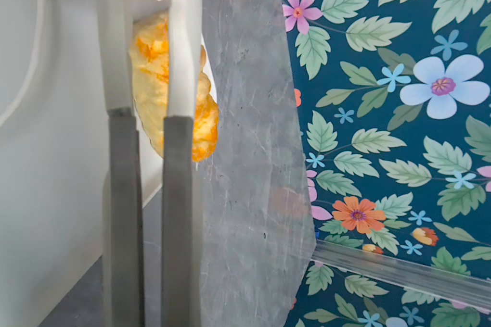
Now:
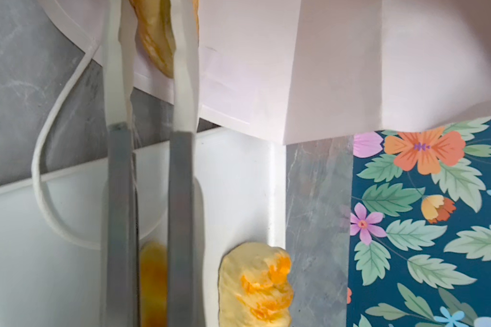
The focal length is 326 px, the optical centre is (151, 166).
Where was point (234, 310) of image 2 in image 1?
[142, 85]
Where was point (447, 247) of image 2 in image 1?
[381, 0]
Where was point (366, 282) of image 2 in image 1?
[312, 75]
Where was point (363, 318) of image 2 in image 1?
[315, 113]
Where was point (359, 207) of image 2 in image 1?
out of view
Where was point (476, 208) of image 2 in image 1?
out of view
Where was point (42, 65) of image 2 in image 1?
out of view
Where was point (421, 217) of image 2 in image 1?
out of view
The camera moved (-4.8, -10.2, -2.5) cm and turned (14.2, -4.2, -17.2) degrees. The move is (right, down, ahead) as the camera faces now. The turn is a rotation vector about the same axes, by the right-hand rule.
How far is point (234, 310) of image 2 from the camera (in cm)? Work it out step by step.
In image 1: (142, 85)
Lens distortion: small, but non-square pixels can throw off triangulation
Depth by eye ≈ 26.8 cm
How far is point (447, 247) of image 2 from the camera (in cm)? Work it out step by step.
In image 1: (381, 0)
Lens distortion: small, but non-square pixels can throw off triangulation
Depth by eye ≈ 44.3 cm
